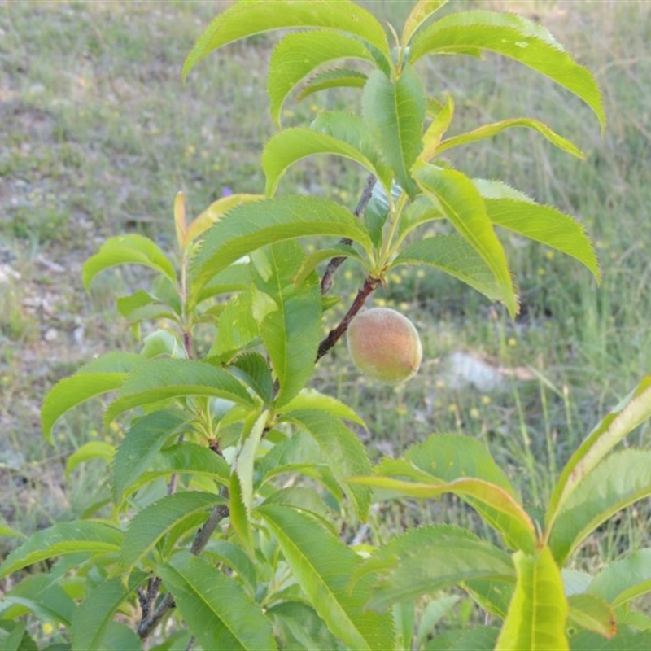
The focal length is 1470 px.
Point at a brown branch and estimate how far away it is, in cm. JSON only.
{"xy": [347, 240], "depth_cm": 77.2}
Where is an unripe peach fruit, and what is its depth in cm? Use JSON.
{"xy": [384, 345], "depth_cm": 75.9}
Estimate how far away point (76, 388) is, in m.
0.84
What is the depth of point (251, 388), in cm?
76.9
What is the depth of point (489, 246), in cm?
63.9
